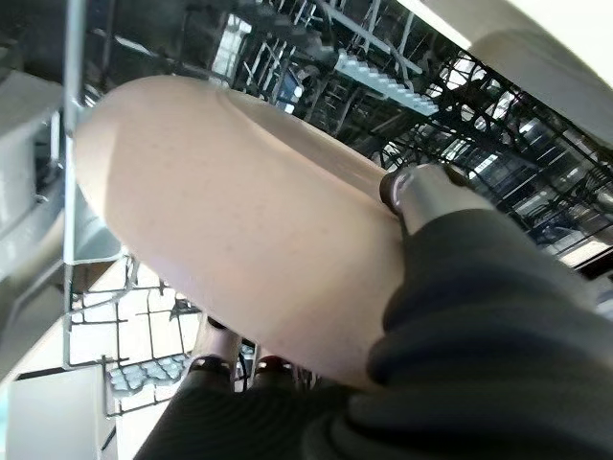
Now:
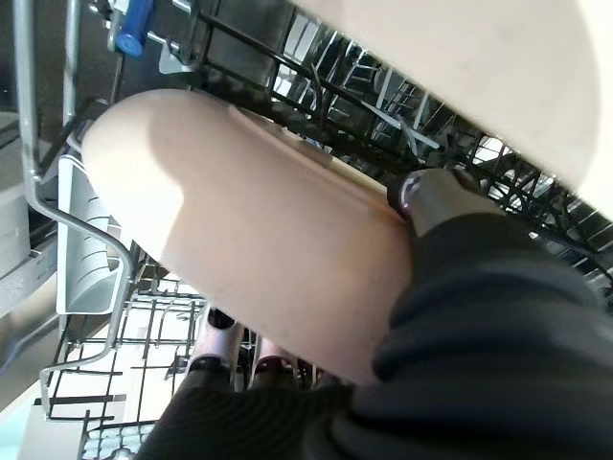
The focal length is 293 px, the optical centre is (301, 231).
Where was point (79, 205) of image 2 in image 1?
hidden
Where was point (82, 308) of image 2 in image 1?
[88, 255]
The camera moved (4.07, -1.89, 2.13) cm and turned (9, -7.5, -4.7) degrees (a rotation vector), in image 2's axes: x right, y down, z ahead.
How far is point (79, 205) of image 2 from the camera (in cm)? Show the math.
Match in image 1: hidden, so can't triangulate
Depth ≈ 21.4 cm
